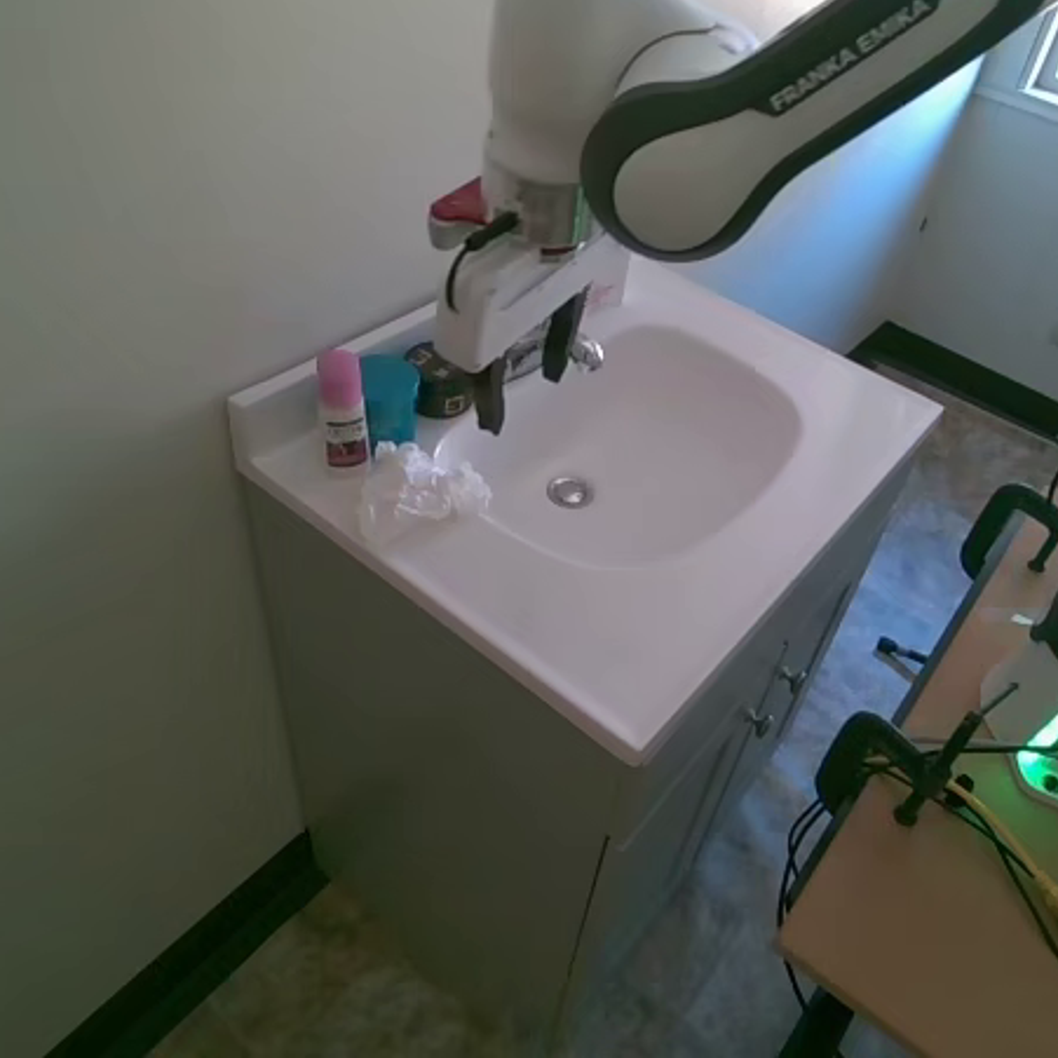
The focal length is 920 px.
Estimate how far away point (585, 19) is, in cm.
51.9
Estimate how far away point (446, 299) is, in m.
0.61
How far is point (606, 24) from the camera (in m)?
0.53
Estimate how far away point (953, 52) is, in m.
0.45
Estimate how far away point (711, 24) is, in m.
0.55
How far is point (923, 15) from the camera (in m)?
0.43
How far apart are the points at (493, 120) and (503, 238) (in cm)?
7.2
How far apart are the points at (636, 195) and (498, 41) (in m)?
0.15
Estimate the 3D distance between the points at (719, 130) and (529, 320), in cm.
23.8
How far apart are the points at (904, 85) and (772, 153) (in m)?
0.07
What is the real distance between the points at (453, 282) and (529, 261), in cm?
6.4
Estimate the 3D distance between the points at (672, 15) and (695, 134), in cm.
11.3
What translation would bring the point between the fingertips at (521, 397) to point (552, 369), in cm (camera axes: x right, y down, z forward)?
2.5, -2.6, 1.9
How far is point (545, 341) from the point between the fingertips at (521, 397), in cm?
5.2
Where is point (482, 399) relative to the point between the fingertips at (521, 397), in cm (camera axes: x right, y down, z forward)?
-2.6, 0.8, -5.5
